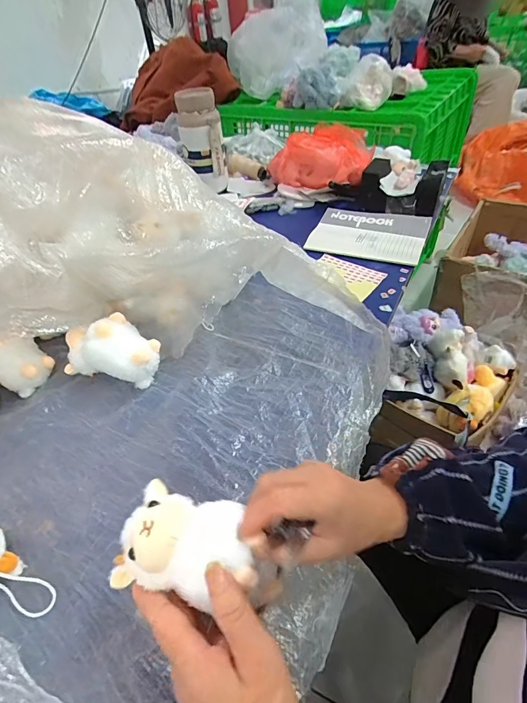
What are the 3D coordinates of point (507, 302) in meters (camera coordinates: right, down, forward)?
(0.501, -0.100, 0.762)

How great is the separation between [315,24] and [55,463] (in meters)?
1.216

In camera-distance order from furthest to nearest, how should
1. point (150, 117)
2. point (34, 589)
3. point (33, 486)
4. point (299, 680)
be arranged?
1. point (150, 117)
2. point (33, 486)
3. point (34, 589)
4. point (299, 680)

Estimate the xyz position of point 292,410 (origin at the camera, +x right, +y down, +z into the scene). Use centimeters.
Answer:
(3.3, 6.7, 42.3)

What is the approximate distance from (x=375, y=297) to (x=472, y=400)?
36.4 centimetres

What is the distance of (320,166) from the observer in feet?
2.594

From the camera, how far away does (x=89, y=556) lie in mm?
328

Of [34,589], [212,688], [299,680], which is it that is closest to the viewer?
[212,688]

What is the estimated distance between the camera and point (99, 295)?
46.8 cm

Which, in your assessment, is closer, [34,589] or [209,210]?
[34,589]

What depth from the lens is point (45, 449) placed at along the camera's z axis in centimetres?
41.1

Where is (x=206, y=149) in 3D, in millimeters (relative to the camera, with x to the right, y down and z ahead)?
(-123, -437, 803)

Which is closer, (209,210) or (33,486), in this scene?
(33,486)

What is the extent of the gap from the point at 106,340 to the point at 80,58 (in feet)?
8.219

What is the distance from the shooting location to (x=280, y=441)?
398 millimetres

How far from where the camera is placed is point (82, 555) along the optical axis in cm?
32.8

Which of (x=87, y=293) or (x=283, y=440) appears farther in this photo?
(x=87, y=293)

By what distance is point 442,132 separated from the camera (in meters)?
1.081

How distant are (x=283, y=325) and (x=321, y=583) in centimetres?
30.6

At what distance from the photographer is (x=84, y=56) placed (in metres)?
2.105

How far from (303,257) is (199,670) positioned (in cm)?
34.9

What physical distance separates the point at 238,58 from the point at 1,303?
1123 mm

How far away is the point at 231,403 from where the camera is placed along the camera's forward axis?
439mm
